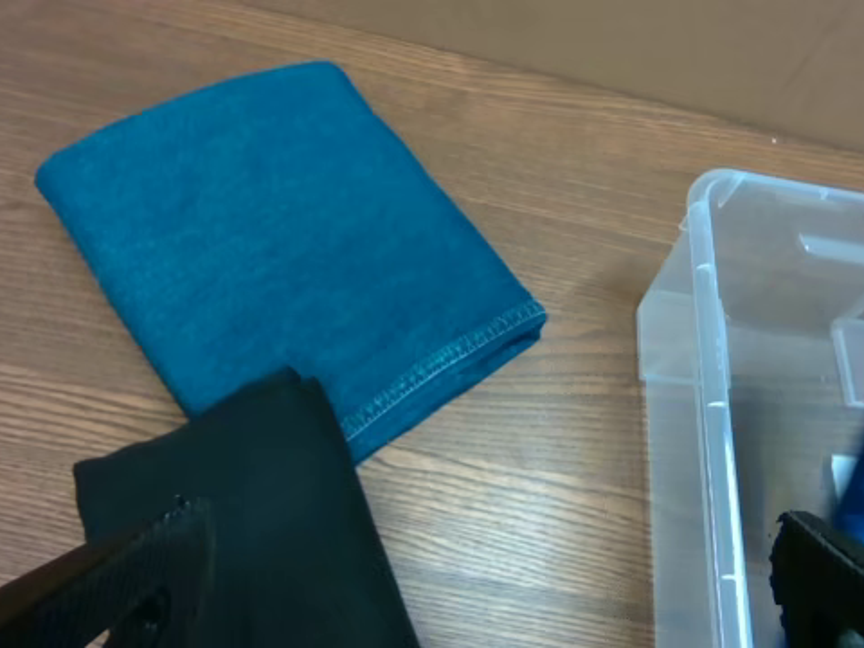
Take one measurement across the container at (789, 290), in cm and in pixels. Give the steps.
Actual size ≈ 28.4 cm
Opposite edges: (655, 601), (833, 189)
Apparent size = √((833 - 655)² + (601 - 189)²) = 449 px
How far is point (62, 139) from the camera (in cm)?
45.1
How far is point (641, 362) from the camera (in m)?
0.443
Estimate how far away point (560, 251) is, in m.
0.480
